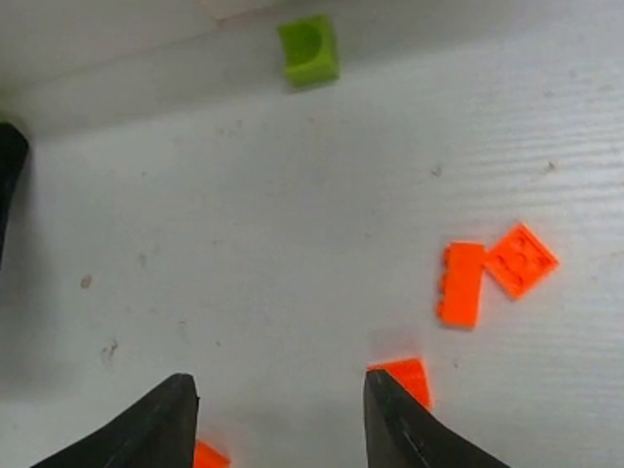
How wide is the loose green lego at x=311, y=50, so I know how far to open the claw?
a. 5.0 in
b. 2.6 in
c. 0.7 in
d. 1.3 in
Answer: c. 0.7 in
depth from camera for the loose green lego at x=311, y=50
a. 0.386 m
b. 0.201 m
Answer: b. 0.201 m
